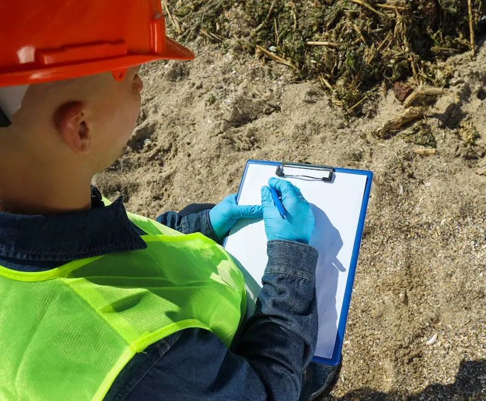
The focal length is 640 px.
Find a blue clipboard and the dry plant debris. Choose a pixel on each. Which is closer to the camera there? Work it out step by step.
Blue clipboard: pixel (354, 254), depth ~ 104.6 cm
Dry plant debris: pixel (401, 121), depth ~ 147.9 cm
Compare the depths: 104.6 < 147.9
Closer: blue clipboard
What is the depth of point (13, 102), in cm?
71.6
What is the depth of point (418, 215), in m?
1.368
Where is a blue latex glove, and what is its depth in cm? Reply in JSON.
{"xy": [294, 213], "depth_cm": 106.9}
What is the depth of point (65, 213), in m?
0.778
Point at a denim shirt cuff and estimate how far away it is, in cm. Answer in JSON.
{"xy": [292, 259], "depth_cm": 98.2}
